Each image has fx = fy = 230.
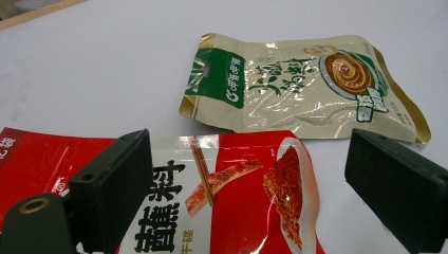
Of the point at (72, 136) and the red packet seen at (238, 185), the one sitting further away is the point at (72, 136).
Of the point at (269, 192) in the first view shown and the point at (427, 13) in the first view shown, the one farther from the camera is the point at (427, 13) in the first view shown.
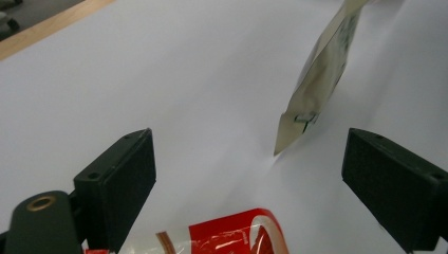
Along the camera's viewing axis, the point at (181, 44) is 0.294 meters out.
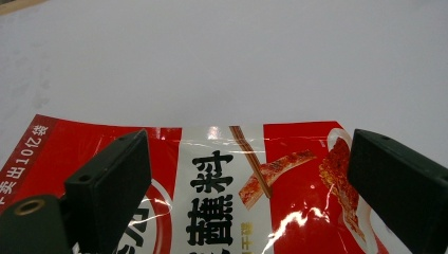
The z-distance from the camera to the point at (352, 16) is 0.258 meters.
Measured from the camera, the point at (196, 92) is 0.197 meters away.
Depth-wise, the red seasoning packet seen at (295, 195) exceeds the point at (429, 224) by 0.063 meters.
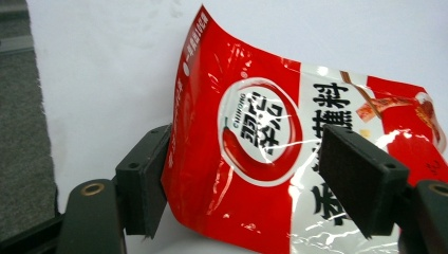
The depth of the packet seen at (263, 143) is 0.157 meters.
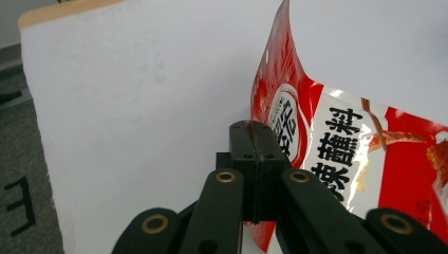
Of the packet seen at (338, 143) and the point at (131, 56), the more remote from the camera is the point at (131, 56).
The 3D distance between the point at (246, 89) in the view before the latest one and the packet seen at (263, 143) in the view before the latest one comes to 0.046 meters.
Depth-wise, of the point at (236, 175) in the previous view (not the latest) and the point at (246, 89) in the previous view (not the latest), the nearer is the point at (236, 175) in the previous view (not the latest).
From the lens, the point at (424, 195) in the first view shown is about 0.062 meters away.
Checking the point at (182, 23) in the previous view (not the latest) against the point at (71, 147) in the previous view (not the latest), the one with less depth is the point at (71, 147) in the previous view (not the latest).
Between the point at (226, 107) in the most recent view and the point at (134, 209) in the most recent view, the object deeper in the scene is the point at (226, 107) in the most recent view.
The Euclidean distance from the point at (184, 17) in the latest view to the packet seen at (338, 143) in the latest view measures 0.276 meters.
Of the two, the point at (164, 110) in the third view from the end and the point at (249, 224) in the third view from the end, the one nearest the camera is the point at (249, 224) in the third view from the end.
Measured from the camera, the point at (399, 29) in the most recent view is 0.309 meters away.
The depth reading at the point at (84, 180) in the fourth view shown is 0.130 meters.
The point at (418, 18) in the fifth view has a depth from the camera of 0.324 meters.
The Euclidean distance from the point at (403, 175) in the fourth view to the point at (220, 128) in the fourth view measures 0.106 meters.
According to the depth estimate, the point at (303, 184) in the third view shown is 0.128 meters from the camera.
